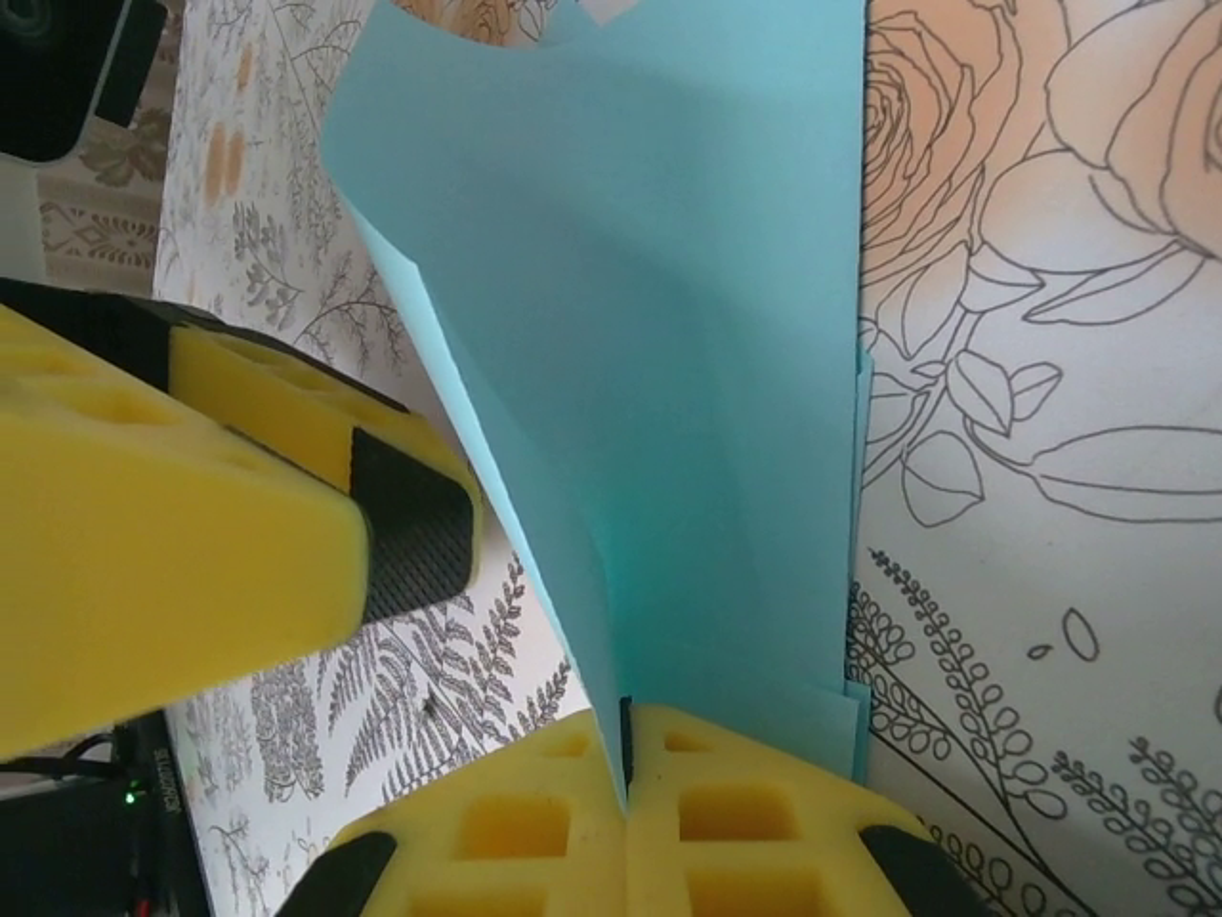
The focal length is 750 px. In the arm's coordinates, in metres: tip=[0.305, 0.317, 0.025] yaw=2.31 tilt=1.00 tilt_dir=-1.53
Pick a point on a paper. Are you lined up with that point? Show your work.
Paper: at (621, 205)
Going straight down, the gripper lands at: (694, 727)
Offset right in the image ≈ -0.006 m
Offset up in the image ≈ 0.076 m
Image right, in the arm's axes = (cos(yaw), sin(yaw)) = (cos(2.31), sin(2.31)) = (-0.674, 0.739)
Image up, in the arm's axes = (-sin(yaw), cos(yaw)) = (-0.739, -0.674)
Move = offset right · image right + offset up · image up = -0.006 · (-0.674, 0.739) + 0.076 · (-0.739, -0.674) = (-0.052, -0.056) m
New position = tip + move = (0.305, 0.317) + (-0.052, -0.056) = (0.253, 0.261) m
Length of the move = √((-0.052)² + (-0.056)²) = 0.076 m
Lined up (within 0.02 m)? 0.076 ≥ 0.02, so no
